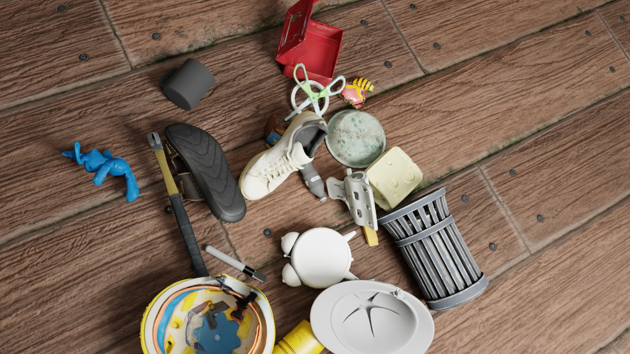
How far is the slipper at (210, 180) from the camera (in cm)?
95.7
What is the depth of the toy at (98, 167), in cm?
90.6
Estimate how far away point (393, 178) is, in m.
1.00
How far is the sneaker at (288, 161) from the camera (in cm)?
96.3
